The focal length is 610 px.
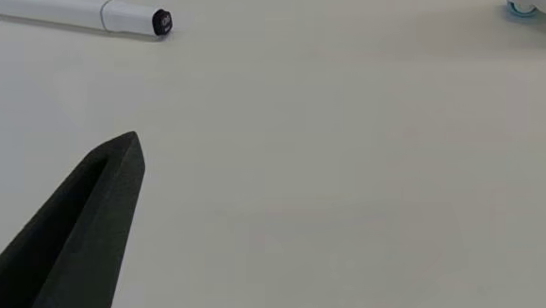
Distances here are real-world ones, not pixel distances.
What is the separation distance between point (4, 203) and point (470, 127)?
20.6 cm

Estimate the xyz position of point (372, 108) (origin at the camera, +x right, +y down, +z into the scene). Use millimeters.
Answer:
(48, -22, 290)

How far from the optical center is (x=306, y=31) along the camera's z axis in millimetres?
351

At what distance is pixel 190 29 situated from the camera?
365mm

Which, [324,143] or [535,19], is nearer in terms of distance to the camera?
[324,143]

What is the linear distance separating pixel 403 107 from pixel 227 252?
115mm

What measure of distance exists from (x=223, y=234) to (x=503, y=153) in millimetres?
124

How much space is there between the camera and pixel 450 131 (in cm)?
27.2

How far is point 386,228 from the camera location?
232 millimetres

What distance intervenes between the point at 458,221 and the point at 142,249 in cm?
12.2

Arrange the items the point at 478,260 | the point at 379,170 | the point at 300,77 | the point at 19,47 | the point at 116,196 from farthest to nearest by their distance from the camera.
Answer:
the point at 19,47 > the point at 300,77 > the point at 379,170 > the point at 478,260 > the point at 116,196

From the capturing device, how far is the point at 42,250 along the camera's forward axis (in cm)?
9.1

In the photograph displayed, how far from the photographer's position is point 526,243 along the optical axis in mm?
218

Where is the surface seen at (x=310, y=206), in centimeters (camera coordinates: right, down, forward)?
(1.6, 2.1, 24.5)

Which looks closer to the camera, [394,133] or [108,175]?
[108,175]

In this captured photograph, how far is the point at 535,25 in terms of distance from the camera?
1.092 ft

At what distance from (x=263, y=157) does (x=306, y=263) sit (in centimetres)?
6.4

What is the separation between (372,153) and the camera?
0.266 metres

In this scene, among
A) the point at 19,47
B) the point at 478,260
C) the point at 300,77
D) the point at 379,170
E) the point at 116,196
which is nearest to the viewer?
the point at 116,196

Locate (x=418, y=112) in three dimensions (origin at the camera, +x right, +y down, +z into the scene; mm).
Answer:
(69, -19, 284)

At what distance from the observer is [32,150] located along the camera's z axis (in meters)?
0.293

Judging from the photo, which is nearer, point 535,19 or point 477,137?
point 477,137

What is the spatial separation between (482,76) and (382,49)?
0.186 ft
